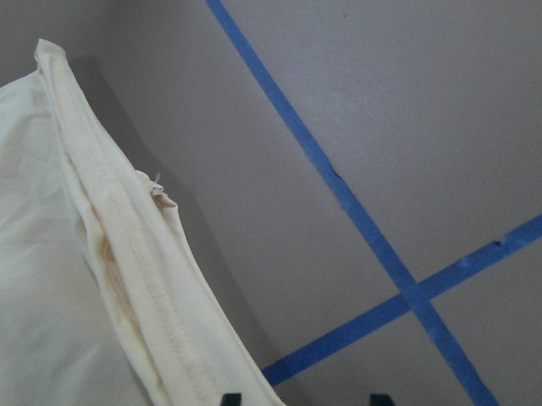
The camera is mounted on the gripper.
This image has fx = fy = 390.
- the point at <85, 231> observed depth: 23.0 cm.
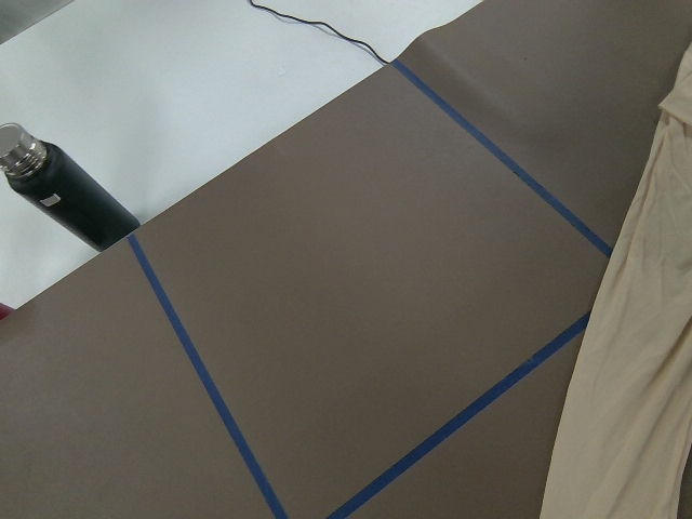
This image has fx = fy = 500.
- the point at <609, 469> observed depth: 42.2 cm.
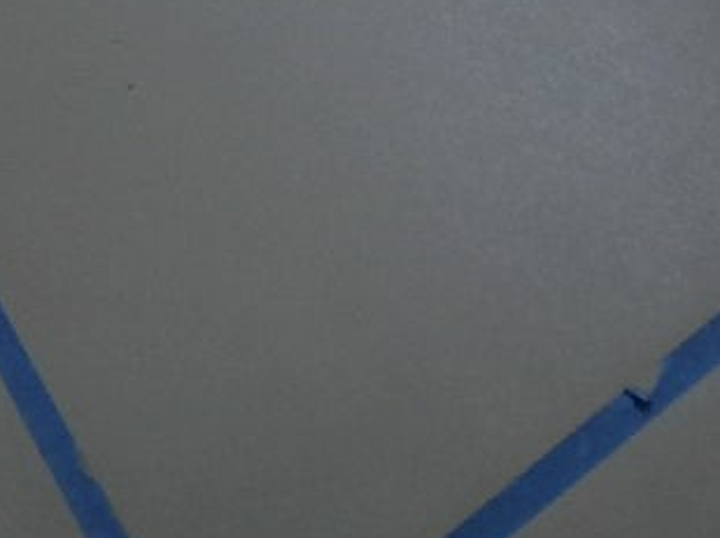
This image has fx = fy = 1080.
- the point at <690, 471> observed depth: 23.9 cm.
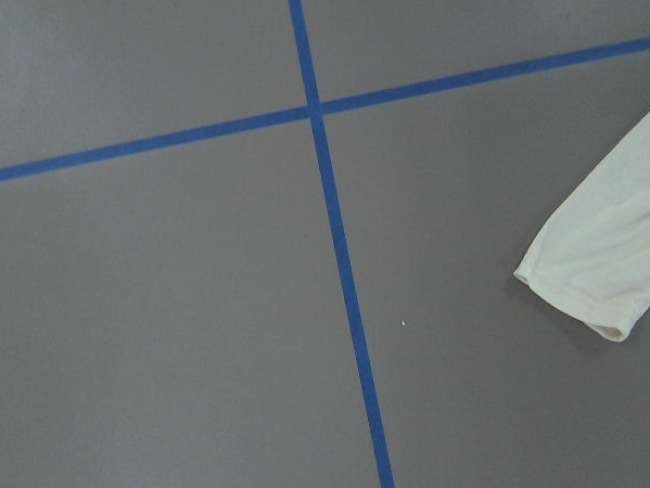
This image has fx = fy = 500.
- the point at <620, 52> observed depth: 38.9 cm.
